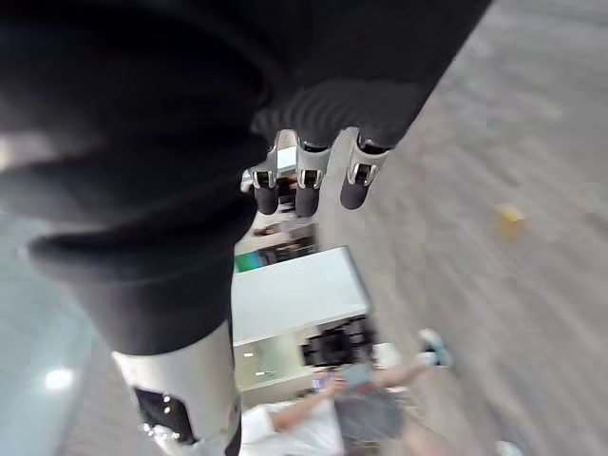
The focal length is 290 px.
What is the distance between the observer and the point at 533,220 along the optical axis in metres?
0.81

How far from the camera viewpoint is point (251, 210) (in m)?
0.07

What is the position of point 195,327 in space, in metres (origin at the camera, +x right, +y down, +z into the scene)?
(-0.025, 0.022, 0.071)

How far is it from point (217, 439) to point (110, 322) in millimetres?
59

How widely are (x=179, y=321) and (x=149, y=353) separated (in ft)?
0.04

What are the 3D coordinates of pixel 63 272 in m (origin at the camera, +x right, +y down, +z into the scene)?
(-0.042, 0.006, 0.051)

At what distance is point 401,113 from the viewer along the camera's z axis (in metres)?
0.08

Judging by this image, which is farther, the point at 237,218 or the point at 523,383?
the point at 523,383

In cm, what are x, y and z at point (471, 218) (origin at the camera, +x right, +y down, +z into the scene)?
(63.0, -7.9, 102.9)

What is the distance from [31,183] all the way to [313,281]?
2.28m

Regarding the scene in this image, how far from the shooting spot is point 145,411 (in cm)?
8.2

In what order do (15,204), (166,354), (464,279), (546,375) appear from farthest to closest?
(464,279)
(546,375)
(166,354)
(15,204)

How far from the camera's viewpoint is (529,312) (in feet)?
2.87

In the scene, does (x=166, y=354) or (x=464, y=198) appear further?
(x=464, y=198)

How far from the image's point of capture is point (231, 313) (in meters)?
0.09

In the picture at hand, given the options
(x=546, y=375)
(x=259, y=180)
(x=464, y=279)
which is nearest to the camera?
(x=259, y=180)

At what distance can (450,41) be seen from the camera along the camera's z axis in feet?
0.20

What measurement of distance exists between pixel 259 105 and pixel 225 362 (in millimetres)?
72

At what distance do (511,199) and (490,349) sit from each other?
0.57m

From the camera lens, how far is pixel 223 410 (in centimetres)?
9.3

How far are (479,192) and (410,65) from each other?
3.590 ft

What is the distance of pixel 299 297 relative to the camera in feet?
7.42
